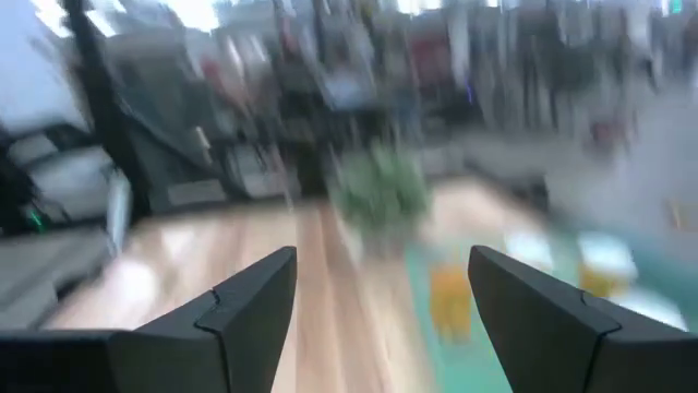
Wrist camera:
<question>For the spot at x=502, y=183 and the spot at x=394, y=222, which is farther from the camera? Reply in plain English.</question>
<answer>Of the spot at x=502, y=183 and the spot at x=394, y=222, the one farther from the camera is the spot at x=502, y=183.</answer>
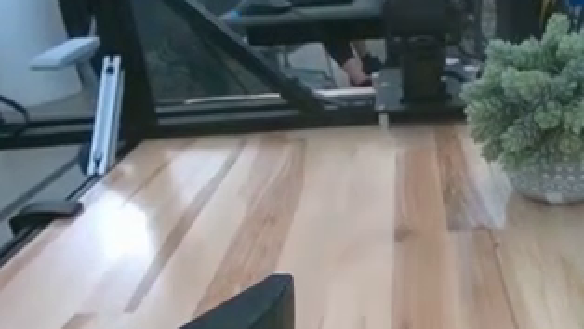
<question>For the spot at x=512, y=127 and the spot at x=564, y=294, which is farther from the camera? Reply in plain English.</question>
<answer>Of the spot at x=512, y=127 and the spot at x=564, y=294, the one farther from the camera is the spot at x=512, y=127.</answer>
